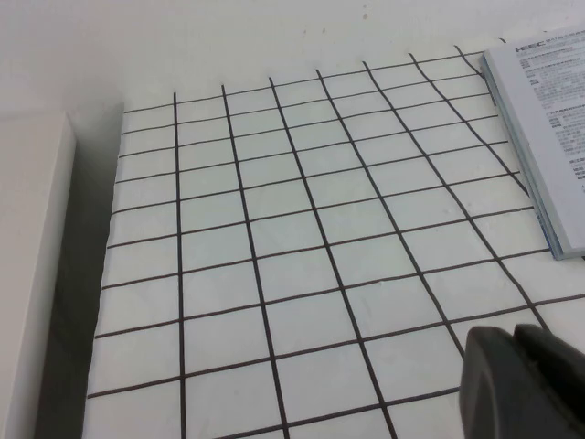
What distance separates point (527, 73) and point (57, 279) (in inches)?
18.13

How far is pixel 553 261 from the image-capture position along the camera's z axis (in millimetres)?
355

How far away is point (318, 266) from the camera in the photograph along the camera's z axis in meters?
0.370

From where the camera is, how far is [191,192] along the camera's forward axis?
450mm

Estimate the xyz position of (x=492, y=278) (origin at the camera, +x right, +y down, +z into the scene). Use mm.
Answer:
(127, 32, 348)

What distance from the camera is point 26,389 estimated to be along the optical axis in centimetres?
33.3

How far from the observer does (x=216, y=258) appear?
15.17 inches

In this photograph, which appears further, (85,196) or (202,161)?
(85,196)

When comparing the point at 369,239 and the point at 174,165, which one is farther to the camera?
the point at 174,165

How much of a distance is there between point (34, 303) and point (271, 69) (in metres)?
0.352

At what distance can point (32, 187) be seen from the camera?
478mm

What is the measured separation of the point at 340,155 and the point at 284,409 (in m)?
0.245

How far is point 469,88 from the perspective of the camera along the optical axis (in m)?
0.546

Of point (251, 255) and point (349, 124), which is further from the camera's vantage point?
point (349, 124)

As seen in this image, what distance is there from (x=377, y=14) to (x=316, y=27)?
6.6 cm

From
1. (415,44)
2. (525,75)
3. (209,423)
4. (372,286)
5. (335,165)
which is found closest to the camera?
(209,423)

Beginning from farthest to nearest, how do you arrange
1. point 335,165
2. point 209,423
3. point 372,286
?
point 335,165
point 372,286
point 209,423

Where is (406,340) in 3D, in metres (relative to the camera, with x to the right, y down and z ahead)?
(0.067, 0.065, 0.317)

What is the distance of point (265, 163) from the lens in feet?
1.561

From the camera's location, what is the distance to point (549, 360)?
94 millimetres

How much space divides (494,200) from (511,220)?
0.024m

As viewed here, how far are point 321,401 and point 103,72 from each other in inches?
16.81

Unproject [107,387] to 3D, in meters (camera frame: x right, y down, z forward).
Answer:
(-0.101, 0.090, 0.310)
